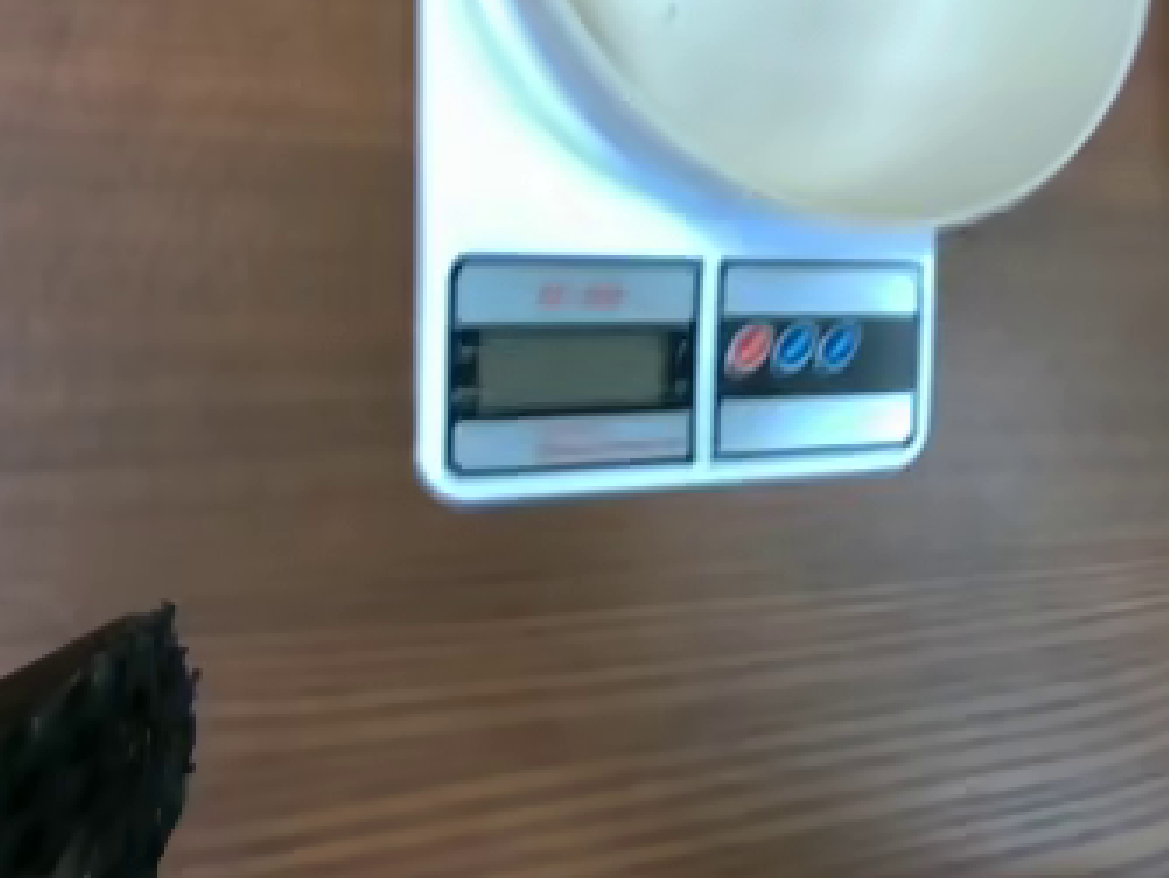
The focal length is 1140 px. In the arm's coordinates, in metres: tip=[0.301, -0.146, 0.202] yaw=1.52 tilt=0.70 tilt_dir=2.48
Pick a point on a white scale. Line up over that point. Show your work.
White scale: pixel (677, 341)
Spot straight below the gripper: (371, 493)
Gap right in the image ≈ 0.074 m
Gap up in the image ≈ 0.040 m
Image right, in the arm's axes = (cos(yaw), sin(yaw)) = (cos(1.52), sin(1.52)) = (0.051, 0.999)
Image up, in the arm's axes = (-sin(yaw), cos(yaw)) = (-0.999, 0.051)
Move = gap right * image right + gap up * image up = 0.074 * (0.051, 0.999) + 0.040 * (-0.999, 0.051) = (-0.036, 0.076) m
Goal = tip + move = (0.301, -0.146) + (-0.036, 0.076) = (0.265, -0.070) m
Distance to move = sqrt((-0.036)^2 + 0.076^2) = 0.084 m
Already lined up (within 0.02 m)? 0.084 >= 0.02, so no
